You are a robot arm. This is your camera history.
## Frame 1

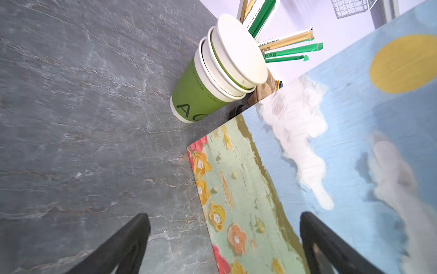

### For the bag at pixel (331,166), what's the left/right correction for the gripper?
87 millimetres to the right.

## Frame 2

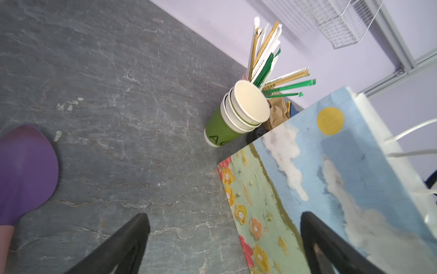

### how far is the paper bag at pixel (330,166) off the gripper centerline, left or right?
132 millimetres to the right.

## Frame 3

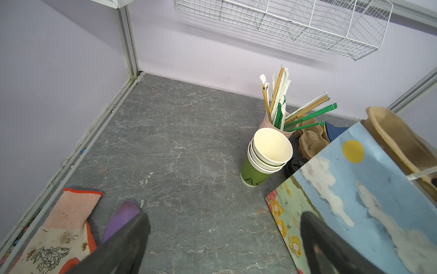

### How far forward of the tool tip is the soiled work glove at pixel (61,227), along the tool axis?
Approximately 121 millimetres.

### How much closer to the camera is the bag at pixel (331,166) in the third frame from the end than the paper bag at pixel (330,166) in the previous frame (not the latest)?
63 millimetres.

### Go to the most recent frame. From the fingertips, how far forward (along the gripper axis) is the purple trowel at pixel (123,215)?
Approximately 151 millimetres.

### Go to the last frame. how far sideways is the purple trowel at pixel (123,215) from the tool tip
196 millimetres to the left.

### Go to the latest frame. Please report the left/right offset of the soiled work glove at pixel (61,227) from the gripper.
287 millimetres to the left.

